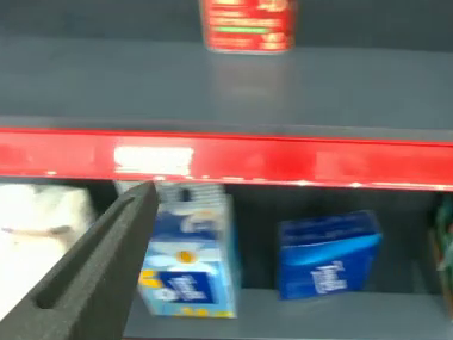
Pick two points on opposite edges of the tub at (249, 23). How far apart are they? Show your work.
True size ≈ 8.5 cm
Edges: (202, 23), (292, 23)
Size in the image = 292 - 202 = 90 px
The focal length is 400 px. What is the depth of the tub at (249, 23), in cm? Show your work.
Depth = focal length * true size / size in the image = 400 * 8.5 / 90 = 37.8 cm
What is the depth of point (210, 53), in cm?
39.0
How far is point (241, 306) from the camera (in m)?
0.66
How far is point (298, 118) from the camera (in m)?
0.32
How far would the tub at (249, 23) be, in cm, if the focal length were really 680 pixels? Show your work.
Depth = focal length * true size / size in the image = 680 * 8.5 / 90 = 64.2 cm
